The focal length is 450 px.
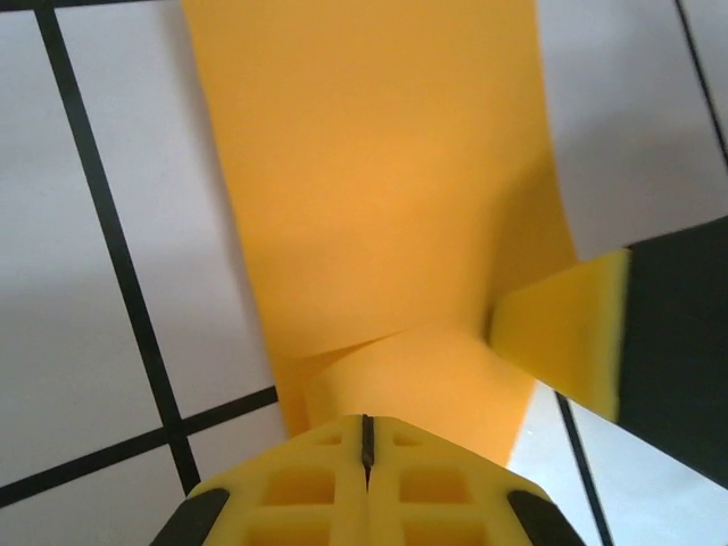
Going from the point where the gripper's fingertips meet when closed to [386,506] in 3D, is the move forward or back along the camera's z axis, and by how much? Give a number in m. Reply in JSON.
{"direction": "back", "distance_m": 0.034}

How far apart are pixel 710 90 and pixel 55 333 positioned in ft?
0.718

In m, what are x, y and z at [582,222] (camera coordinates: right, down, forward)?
(0.069, -0.017, 0.139)

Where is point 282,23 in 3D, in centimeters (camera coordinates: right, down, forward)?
(-2.0, -6.5, 11.5)

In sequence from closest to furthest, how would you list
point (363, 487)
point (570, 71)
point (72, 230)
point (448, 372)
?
point (363, 487)
point (72, 230)
point (448, 372)
point (570, 71)

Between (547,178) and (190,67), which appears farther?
(547,178)

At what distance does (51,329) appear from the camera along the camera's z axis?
0.308 ft

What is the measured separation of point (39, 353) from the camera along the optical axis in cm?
9.3

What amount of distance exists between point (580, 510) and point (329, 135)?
0.417 ft

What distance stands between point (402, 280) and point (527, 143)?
5.9 cm

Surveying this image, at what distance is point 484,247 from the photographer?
12.7cm

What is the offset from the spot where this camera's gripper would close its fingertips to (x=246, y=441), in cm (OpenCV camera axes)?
(-2.8, 0.4, 1.0)

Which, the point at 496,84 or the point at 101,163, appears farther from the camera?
the point at 496,84

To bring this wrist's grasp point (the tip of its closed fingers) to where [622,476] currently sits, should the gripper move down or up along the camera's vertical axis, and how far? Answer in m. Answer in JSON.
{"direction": "down", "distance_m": 0.026}

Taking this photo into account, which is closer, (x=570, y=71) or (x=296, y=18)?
(x=296, y=18)

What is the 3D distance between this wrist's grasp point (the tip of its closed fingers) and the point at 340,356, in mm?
24

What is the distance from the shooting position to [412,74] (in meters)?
0.125

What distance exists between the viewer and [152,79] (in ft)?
0.344

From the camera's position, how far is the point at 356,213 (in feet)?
0.383

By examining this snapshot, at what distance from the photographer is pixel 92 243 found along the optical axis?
0.321 ft

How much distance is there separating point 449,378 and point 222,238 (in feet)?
0.224

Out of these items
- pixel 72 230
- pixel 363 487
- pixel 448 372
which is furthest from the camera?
pixel 448 372

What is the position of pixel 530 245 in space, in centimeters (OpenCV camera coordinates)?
(5.0, -0.9, 13.2)

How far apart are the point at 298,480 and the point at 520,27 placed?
142 mm

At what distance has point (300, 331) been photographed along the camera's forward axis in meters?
0.109

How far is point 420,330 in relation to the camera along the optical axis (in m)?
0.119

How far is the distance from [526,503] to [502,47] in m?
0.127
